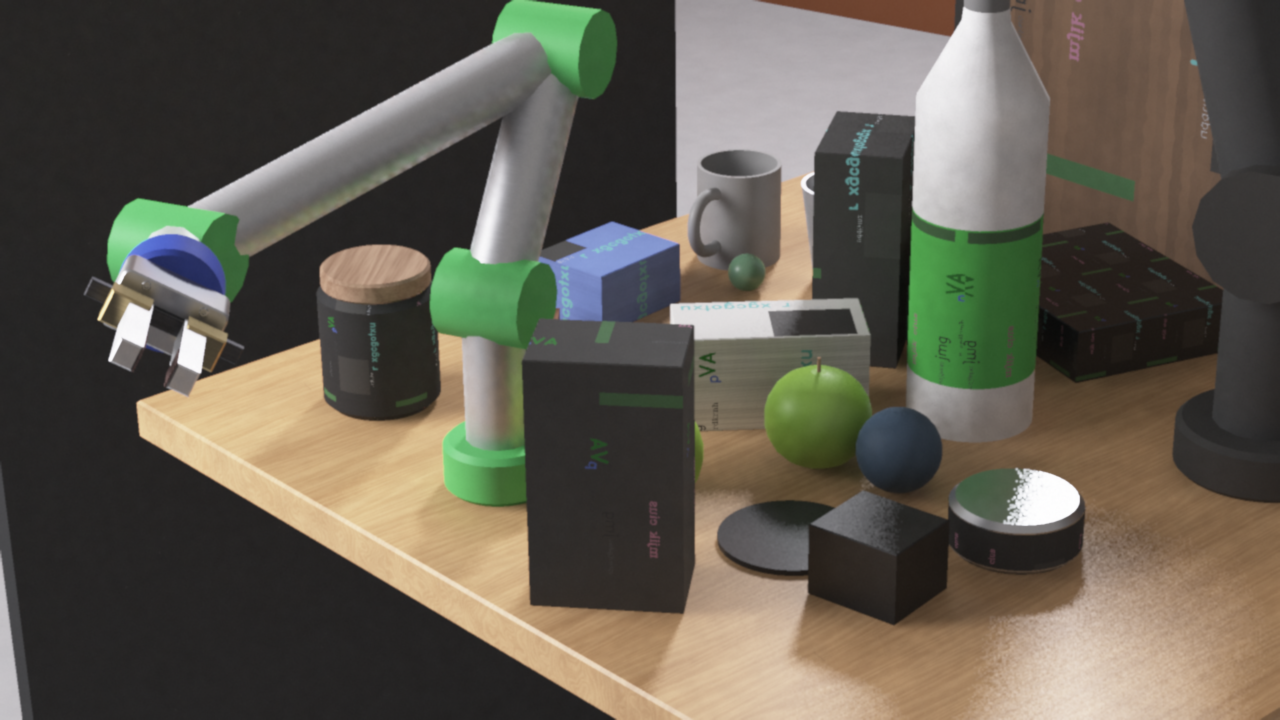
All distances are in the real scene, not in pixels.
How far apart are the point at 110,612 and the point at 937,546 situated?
2.818ft

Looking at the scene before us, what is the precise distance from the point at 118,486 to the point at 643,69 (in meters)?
0.624

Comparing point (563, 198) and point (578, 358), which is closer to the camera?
point (578, 358)

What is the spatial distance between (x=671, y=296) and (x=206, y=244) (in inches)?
21.51

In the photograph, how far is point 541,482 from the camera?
1529 millimetres

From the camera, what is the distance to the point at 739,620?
1.547 m

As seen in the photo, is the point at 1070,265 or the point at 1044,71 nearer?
the point at 1070,265

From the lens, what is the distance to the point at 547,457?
4.993ft

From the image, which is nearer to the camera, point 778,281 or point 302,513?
point 302,513

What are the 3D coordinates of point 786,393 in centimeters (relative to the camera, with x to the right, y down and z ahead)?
(9.7, 2.2, 170.4)

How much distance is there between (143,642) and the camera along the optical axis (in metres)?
2.175

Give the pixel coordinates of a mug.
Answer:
[736,207]

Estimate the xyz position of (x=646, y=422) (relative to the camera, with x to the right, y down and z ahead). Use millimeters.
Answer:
(4, 36, 1504)

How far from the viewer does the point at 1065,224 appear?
7.583ft

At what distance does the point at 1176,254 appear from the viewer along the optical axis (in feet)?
7.301

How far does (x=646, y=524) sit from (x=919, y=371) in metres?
0.313

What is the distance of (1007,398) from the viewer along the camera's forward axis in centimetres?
175.5

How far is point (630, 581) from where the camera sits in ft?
5.083
